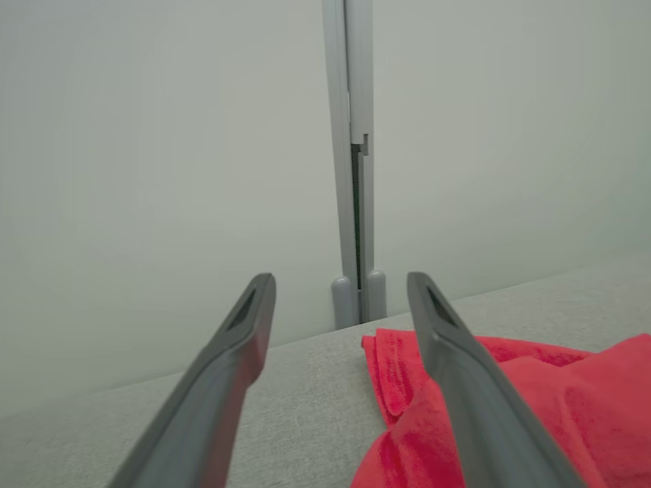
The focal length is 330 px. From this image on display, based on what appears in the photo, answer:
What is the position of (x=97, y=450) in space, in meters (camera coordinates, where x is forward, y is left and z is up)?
(0.242, 0.169, -0.153)

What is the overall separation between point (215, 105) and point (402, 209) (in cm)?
35.6

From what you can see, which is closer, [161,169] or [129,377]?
[161,169]

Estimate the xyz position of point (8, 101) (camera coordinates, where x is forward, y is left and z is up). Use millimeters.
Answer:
(420, 389, 175)

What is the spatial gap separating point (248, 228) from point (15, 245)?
32.9 cm

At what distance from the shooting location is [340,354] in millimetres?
309

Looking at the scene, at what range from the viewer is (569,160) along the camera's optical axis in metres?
0.657

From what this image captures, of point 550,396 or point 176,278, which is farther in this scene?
point 176,278

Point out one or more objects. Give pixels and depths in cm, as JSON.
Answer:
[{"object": "garment", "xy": [600, 413], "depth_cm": 14.0}, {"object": "post", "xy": [353, 163], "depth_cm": 58.6}]

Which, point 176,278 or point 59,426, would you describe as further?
point 176,278

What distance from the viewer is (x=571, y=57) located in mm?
563

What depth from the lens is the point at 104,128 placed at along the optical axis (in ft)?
1.507

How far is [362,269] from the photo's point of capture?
671 millimetres

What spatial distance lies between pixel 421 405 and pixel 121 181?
500 mm

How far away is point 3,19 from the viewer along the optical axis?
1.269 ft

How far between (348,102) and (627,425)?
0.508 meters

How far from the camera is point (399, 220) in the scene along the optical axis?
0.634 meters

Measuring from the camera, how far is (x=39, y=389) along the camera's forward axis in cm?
60.0
